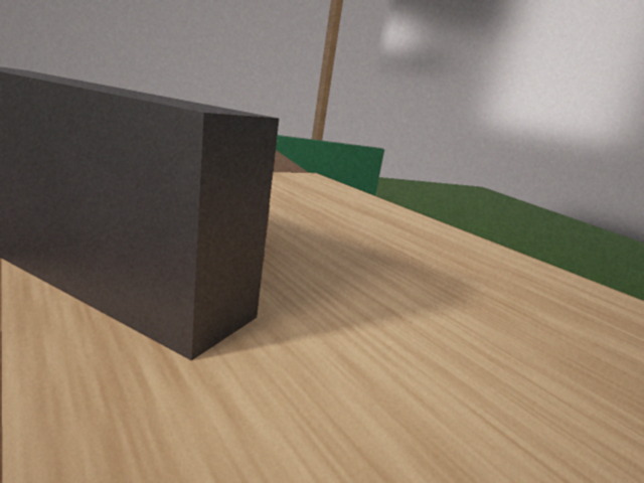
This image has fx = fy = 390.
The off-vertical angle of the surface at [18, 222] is 0°.
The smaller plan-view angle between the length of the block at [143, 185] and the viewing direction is 65°.
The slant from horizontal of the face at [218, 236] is 90°.
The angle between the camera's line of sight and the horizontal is 19°.
